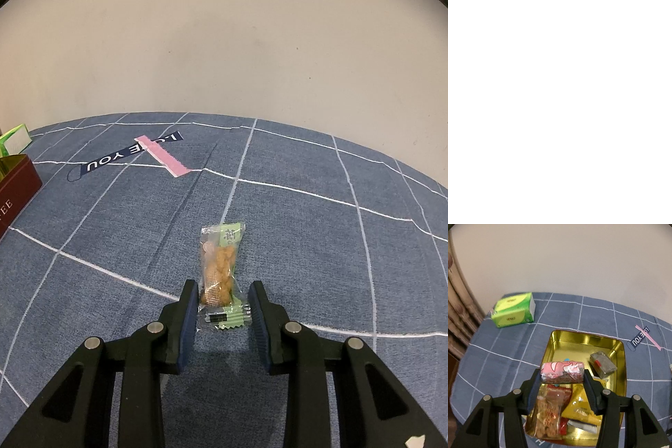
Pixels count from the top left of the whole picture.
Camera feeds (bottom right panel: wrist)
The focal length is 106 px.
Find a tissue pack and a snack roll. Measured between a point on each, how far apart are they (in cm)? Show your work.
Tissue pack: at (514, 310), depth ≈ 27.4 cm
Snack roll: at (562, 371), depth ≈ 10.8 cm
Offset across the image ≈ 18.5 cm
Depth offset = 27.4 − 10.8 = 16.6 cm
Total distance = √(offset across the image² + depth offset²) = √(18.5² + 16.6²) = 24.9 cm
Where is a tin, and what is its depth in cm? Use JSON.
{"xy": [623, 362], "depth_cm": 20.0}
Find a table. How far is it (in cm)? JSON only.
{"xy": [498, 355], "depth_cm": 26.5}
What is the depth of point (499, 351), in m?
0.271
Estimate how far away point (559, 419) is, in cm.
14.2
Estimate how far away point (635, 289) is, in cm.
29.5
